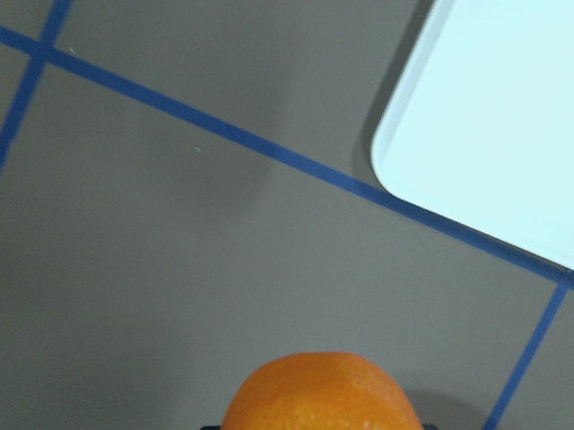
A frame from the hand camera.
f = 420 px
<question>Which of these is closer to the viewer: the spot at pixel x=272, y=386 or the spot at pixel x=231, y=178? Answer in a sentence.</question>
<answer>The spot at pixel x=272, y=386 is the nearer one.</answer>
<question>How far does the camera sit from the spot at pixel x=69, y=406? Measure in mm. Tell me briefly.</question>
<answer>Roughly 288 millimeters.</answer>
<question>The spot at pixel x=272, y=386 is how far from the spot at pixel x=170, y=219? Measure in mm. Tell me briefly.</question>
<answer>Around 173 millimeters, point to point.</answer>
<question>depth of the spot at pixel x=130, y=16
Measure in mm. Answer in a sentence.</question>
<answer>Its depth is about 263 millimeters.</answer>
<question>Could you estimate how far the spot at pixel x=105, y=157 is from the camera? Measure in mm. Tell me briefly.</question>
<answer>About 271 millimeters from the camera.</answer>
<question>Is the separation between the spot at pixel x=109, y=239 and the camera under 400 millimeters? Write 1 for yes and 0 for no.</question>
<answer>1</answer>
